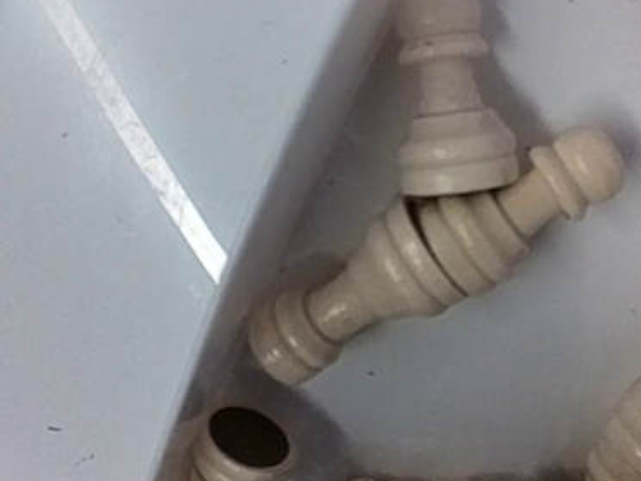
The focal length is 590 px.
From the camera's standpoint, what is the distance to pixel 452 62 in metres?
0.073

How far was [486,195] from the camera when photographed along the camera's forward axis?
2.91 inches

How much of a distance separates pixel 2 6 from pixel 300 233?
0.069 m

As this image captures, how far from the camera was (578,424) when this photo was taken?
0.092m

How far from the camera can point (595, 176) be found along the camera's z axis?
0.229 ft

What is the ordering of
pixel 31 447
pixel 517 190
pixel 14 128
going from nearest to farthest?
pixel 517 190, pixel 14 128, pixel 31 447

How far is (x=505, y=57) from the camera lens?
0.079 metres

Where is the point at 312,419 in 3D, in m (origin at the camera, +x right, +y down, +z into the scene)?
(-0.002, 0.032, 0.101)

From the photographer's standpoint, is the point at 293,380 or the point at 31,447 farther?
the point at 31,447

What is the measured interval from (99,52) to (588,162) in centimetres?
7.7

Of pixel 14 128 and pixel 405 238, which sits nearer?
pixel 405 238

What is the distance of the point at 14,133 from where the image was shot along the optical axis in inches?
3.85

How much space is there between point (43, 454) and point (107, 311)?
0.046 meters

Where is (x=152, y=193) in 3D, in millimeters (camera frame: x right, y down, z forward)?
(-28, -8, 95)

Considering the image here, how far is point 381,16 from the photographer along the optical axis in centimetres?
7.8

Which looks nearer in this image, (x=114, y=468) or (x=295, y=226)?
(x=295, y=226)

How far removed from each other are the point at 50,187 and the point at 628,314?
0.101 meters

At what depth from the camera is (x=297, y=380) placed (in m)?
0.086

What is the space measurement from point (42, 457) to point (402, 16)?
118 millimetres

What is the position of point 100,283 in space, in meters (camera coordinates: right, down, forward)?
(-0.040, 0.008, 0.102)

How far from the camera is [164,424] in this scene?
4.28 inches

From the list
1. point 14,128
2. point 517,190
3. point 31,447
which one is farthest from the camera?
point 31,447
